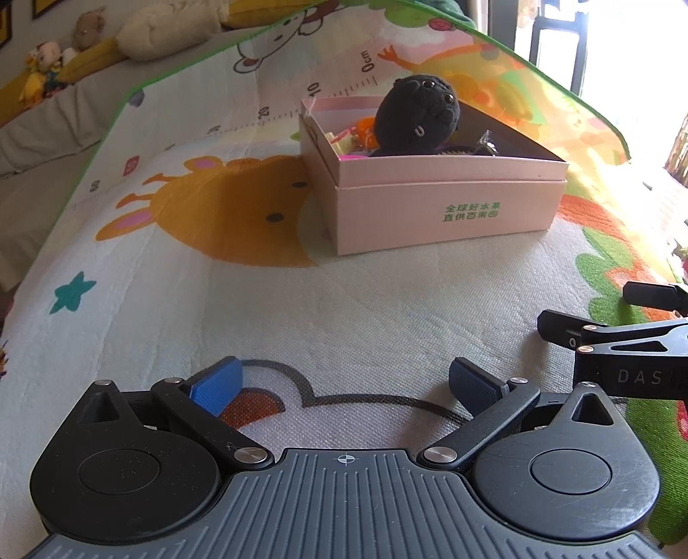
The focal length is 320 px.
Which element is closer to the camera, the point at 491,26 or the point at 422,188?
the point at 422,188

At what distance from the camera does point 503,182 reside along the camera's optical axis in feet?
0.66

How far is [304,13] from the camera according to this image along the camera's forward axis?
49.0cm

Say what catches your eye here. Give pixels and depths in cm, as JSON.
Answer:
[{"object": "pink cardboard box", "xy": [447, 211], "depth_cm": 21.0}, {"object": "black plush toy", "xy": [415, 118], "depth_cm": 24.5}]

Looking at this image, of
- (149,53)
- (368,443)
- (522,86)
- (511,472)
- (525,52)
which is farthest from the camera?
(525,52)

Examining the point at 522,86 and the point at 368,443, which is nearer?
the point at 368,443

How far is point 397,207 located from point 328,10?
1.852 feet

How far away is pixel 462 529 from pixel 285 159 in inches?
14.29

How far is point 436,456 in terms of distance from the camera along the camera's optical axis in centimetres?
6.0

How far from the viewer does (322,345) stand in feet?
0.54

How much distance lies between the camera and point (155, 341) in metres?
0.16

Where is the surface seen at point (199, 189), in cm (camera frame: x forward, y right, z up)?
(28.8, -14.4, 9.4)

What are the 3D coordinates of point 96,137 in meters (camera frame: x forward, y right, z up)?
(0.868, -0.955, 0.563)

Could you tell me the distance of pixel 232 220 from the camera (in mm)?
252

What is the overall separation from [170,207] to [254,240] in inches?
4.20

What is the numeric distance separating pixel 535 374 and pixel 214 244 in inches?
9.08

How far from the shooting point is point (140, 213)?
255 millimetres

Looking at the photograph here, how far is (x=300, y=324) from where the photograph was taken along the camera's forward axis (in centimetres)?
17.6
